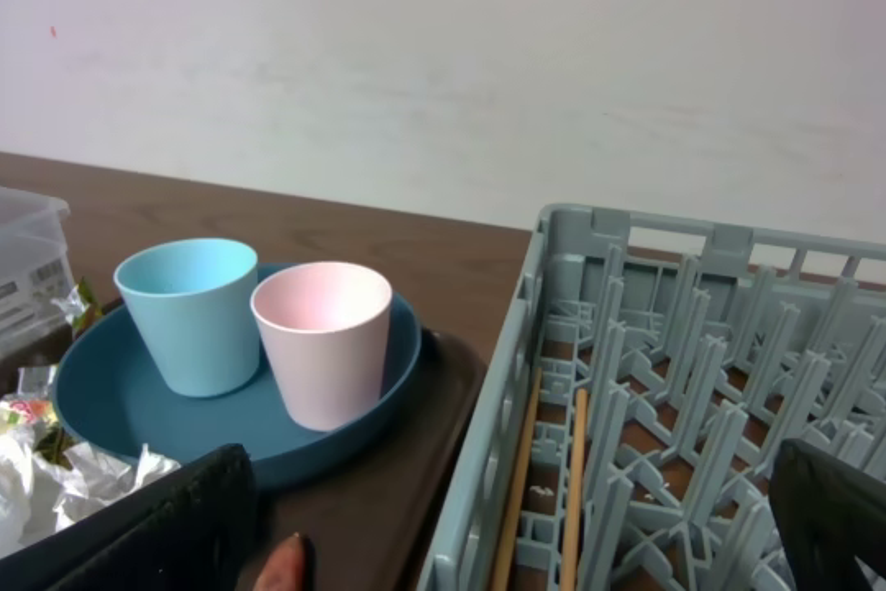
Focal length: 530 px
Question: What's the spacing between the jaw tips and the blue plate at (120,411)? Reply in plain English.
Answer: The distance separating the blue plate at (120,411) from the fingertips is 30.3 cm.

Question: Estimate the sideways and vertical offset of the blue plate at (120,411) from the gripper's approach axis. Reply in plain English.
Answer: To center the blue plate at (120,411) on the tool axis, the gripper moves 21.9 cm to the left and 11.6 cm down.

